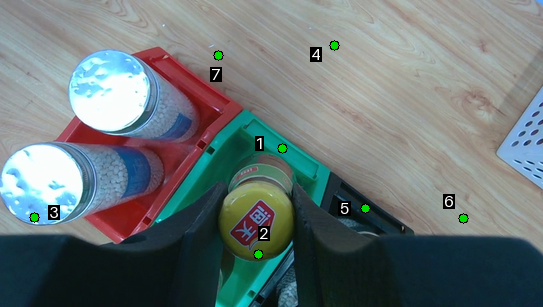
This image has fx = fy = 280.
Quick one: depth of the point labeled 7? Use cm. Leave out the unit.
34.0

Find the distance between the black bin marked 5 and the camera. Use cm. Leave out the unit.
30.8

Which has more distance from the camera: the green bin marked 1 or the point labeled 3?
green bin marked 1

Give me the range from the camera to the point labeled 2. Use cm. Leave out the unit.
11.2

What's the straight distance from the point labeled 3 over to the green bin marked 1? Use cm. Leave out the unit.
21.5

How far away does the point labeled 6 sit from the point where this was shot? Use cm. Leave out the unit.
34.9

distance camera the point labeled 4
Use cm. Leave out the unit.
34.5

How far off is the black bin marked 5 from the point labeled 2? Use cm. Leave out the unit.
22.7

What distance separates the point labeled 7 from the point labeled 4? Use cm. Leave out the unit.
14.6

